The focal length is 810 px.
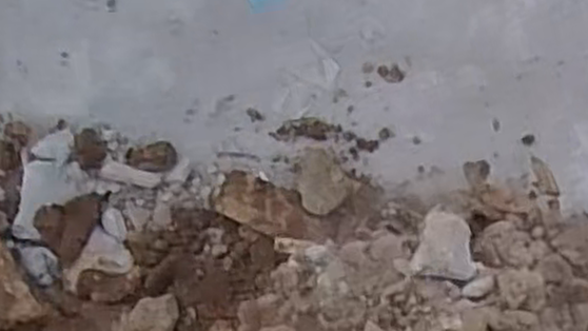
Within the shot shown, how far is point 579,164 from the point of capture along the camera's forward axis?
109.7 centimetres

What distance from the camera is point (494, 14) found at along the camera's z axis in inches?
45.04

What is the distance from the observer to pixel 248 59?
3.774 ft

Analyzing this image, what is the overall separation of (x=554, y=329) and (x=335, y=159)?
0.455 metres

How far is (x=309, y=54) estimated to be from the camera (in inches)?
45.11

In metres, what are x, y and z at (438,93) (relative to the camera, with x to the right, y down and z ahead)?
(0.203, -0.101, 1.128)

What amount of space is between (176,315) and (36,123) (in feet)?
1.070

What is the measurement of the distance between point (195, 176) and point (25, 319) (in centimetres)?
28.2

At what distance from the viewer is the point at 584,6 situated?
113.7 centimetres

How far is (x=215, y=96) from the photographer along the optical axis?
3.762ft

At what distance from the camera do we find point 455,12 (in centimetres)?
115.3

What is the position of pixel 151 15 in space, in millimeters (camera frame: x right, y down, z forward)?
(-205, -215, 1161)

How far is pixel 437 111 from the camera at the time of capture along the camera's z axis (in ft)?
3.688

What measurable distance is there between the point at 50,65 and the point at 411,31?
0.509 m

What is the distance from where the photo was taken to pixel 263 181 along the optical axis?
1.115 meters

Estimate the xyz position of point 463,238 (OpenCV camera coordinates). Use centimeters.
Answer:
(16.7, 7.2, 79.7)

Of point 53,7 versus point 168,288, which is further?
point 53,7

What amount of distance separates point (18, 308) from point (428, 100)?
60.5cm

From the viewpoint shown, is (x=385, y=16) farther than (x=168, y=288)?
Yes

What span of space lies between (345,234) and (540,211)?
31.9 centimetres
